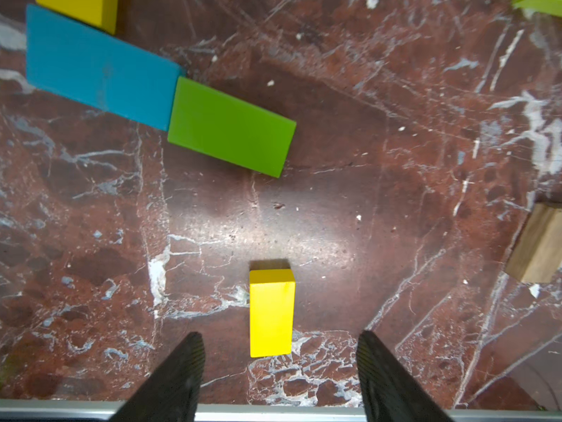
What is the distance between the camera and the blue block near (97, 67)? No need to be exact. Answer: The camera is 11 cm from the blue block near (97, 67).
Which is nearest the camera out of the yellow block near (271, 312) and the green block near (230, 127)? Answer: The green block.
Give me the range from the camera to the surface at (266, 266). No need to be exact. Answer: The surface at (266, 266) sits about 17 cm away.
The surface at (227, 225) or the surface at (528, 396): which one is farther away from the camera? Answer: The surface at (528, 396) is further away.
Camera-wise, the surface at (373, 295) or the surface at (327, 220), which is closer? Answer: It's the surface at (327, 220).
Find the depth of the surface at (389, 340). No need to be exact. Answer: Roughly 21 cm from the viewpoint.
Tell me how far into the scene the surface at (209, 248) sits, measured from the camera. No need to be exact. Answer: Around 16 cm.
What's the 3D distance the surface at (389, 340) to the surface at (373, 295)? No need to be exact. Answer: Roughly 5 cm in a straight line.
